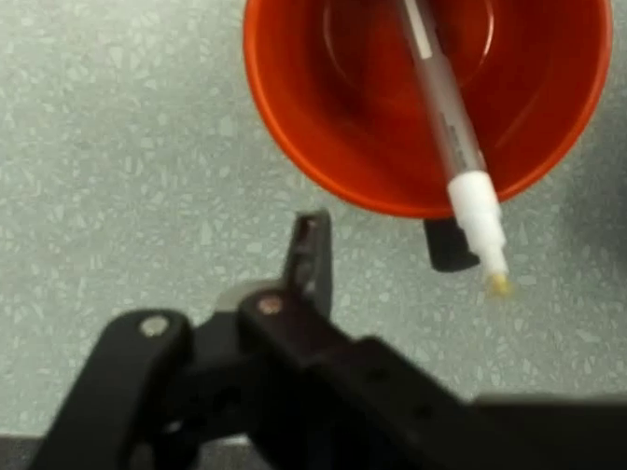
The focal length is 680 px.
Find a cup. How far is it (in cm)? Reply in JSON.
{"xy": [548, 24], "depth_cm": 19.2}
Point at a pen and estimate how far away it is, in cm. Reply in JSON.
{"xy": [477, 206], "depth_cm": 16.4}
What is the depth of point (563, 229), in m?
0.27
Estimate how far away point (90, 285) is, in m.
0.28
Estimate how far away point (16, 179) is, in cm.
26.6
